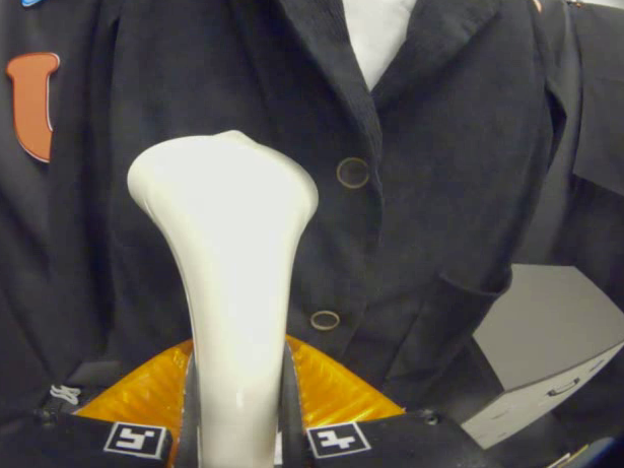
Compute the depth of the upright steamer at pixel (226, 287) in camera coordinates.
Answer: about 0.120 m
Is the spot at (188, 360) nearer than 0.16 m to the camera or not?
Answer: yes
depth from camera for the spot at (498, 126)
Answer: about 0.214 m
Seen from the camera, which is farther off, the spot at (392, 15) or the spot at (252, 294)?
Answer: the spot at (392, 15)
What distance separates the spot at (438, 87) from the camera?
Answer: about 0.198 m
